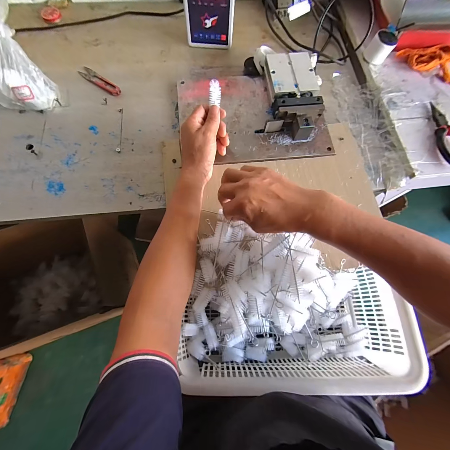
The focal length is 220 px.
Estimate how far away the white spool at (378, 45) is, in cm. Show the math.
Edge pixels: (392, 31), (368, 63)
Physical size: about 9.2 cm
Size in the image = sqrt((392 - 368)^2 + (63 - 31)^2) = 40 px
Distance from the camera = focal length * physical size / size in the image = 220 * 9.2 / 40 = 50.6 cm
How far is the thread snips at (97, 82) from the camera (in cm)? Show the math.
Edge pixels: (81, 69), (120, 94)
Physical size: about 10.5 cm
Size in the image = sqrt((120 - 81)^2 + (94 - 69)^2) = 46 px
Distance from the camera = focal length * physical size / size in the image = 220 * 10.5 / 46 = 50.2 cm
